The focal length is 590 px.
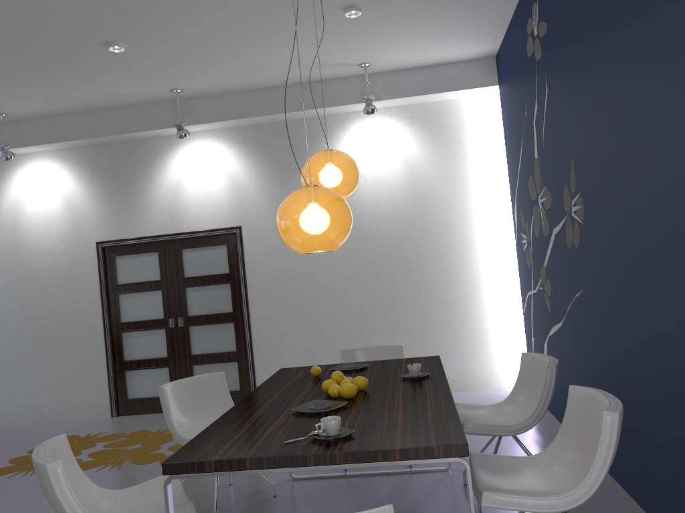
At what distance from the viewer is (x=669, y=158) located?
8.01ft

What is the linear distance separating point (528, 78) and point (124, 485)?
446cm

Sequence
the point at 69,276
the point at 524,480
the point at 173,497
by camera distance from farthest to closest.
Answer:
the point at 69,276 → the point at 173,497 → the point at 524,480

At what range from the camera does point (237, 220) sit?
6.78 meters

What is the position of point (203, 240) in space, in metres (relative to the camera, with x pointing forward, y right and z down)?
(6.85, -1.61, -0.18)

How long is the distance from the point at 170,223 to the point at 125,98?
1448 mm

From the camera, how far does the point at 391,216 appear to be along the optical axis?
21.6 ft

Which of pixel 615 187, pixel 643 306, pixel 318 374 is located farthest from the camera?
pixel 318 374

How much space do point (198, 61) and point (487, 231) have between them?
3438 mm

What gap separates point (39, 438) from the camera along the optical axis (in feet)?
20.4

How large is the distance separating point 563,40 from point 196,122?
13.5 ft

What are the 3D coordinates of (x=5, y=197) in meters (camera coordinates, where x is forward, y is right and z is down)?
(7.11, -4.04, -0.71)

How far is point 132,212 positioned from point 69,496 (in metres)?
5.02

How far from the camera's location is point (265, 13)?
465 centimetres

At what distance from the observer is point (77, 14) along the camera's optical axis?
4.36m

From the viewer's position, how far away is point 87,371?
6.96 metres

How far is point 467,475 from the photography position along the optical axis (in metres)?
2.07

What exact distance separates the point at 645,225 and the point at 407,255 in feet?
12.7

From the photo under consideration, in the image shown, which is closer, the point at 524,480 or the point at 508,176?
the point at 524,480

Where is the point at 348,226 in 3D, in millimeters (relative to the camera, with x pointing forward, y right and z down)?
(2689, 29, -138)

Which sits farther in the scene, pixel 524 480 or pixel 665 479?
pixel 665 479

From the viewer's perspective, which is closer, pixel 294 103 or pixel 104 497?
pixel 104 497

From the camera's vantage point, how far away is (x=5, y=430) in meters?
6.77
